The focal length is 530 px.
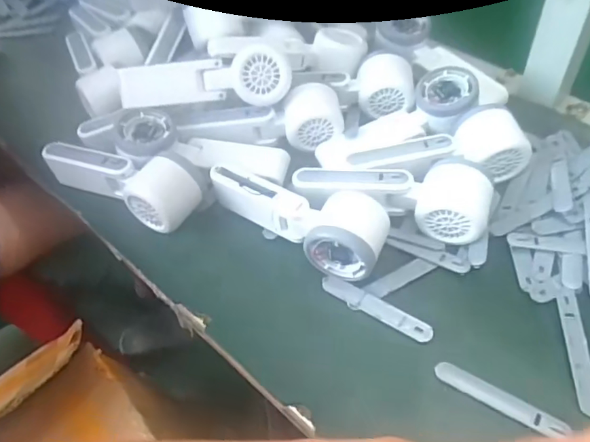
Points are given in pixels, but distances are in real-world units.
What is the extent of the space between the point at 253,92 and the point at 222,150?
62 mm

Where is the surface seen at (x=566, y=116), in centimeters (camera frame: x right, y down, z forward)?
(27.3, -10.5, 53.0)

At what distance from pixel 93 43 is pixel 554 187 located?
518 millimetres

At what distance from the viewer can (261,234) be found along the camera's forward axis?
0.469 metres

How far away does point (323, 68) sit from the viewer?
557 millimetres

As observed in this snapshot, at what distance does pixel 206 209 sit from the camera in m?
0.492

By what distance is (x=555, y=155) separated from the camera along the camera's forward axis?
494 millimetres

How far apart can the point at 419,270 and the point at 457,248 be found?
3.9 centimetres

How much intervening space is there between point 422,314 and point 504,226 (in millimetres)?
110

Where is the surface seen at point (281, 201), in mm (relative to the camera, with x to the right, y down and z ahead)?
(-11, -16, 440)

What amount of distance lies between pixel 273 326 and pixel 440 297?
0.135 metres

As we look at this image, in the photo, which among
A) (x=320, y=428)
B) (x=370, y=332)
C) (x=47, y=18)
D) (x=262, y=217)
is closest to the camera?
(x=320, y=428)

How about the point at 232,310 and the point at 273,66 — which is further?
the point at 273,66

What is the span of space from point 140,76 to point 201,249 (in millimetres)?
179

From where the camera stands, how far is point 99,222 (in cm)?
48.4

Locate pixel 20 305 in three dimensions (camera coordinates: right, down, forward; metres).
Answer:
(-0.442, 0.136, 0.850)

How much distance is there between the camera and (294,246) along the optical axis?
1.504 feet

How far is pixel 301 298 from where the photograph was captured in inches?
16.83

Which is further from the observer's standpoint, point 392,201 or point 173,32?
point 173,32

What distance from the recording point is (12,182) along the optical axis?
79.4 cm

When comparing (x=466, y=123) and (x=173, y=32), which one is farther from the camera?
(x=173, y=32)

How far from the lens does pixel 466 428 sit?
1.203 ft

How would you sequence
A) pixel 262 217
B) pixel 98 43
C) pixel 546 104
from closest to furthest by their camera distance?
pixel 262 217 → pixel 546 104 → pixel 98 43
